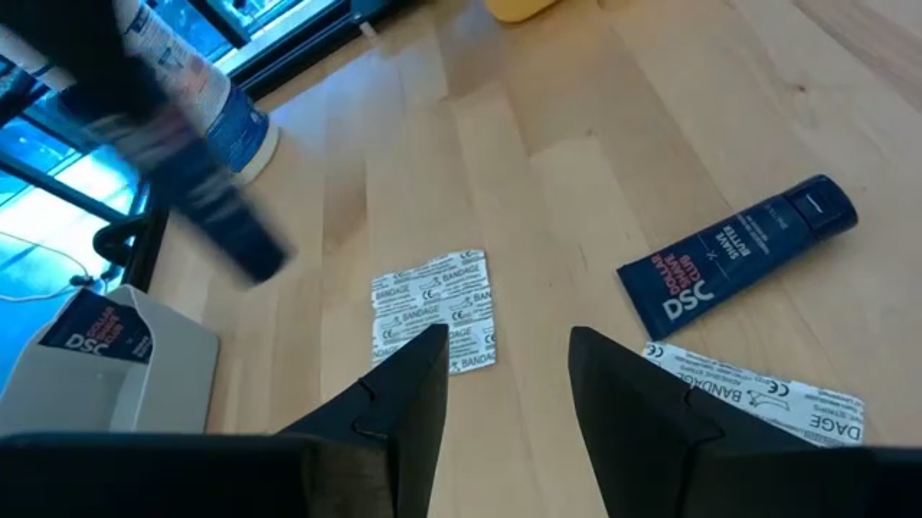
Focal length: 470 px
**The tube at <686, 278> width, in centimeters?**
about 3.2 cm

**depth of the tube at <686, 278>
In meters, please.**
about 0.233 m

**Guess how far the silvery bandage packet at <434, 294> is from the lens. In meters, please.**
about 0.316 m

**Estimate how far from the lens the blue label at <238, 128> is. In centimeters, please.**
about 47.0 cm

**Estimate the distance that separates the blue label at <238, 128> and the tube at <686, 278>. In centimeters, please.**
about 43.9 cm

